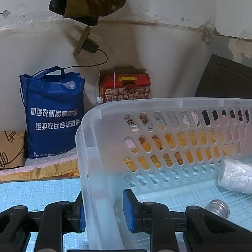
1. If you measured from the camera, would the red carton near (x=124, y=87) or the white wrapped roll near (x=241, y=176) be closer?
white wrapped roll
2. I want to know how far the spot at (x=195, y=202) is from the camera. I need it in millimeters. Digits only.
237
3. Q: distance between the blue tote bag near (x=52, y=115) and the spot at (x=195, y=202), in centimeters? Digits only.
65.9
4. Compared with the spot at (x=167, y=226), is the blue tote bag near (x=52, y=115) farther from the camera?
Yes.
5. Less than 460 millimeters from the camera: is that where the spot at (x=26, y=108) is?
No.
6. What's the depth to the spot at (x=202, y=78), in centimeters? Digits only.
122.5
